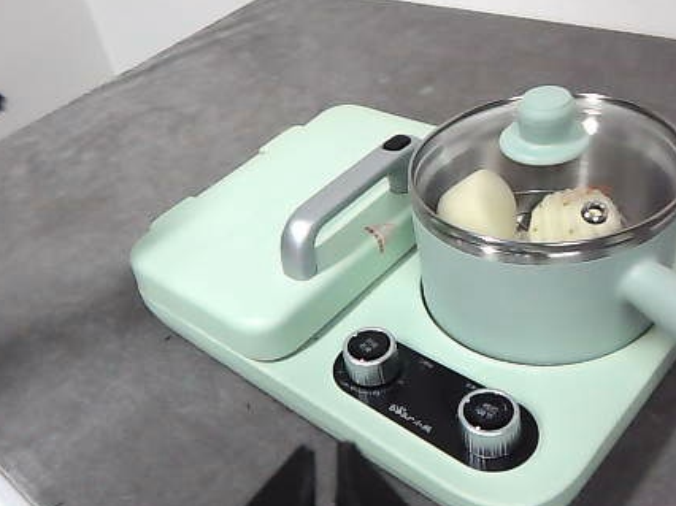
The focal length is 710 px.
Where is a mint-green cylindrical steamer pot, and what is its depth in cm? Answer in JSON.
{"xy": [519, 300], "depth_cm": 39.3}
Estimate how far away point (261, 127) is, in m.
0.815
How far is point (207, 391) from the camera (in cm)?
53.2
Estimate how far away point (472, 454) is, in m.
0.385
